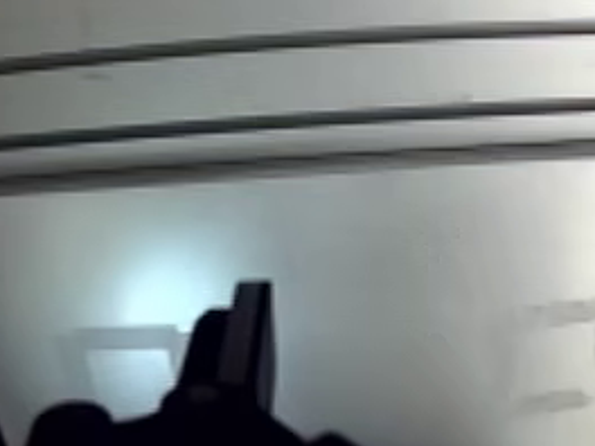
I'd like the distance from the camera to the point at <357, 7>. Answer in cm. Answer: 48.1 cm
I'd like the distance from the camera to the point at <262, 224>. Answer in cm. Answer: 53.8 cm
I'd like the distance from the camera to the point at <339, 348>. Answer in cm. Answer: 58.6 cm
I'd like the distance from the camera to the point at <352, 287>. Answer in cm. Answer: 56.2 cm
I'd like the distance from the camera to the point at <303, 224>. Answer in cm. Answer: 53.9 cm
